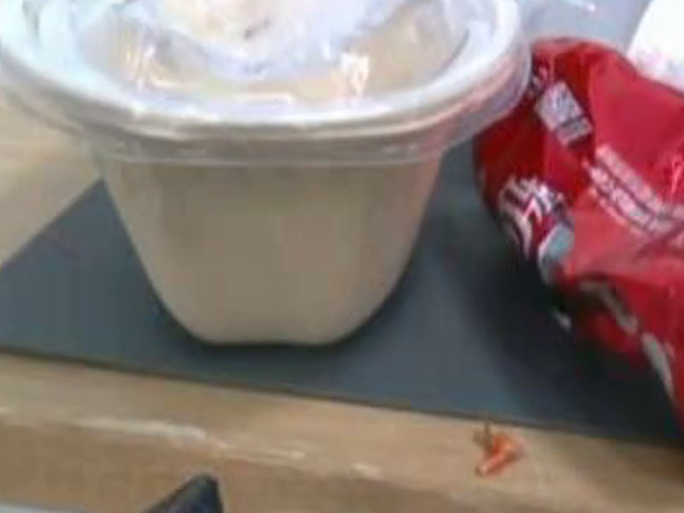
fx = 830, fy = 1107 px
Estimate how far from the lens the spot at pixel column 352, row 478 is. 209 millimeters.
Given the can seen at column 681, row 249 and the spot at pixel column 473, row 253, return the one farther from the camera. The spot at pixel column 473, row 253.
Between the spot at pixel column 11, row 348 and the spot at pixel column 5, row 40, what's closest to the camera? The spot at pixel column 5, row 40.
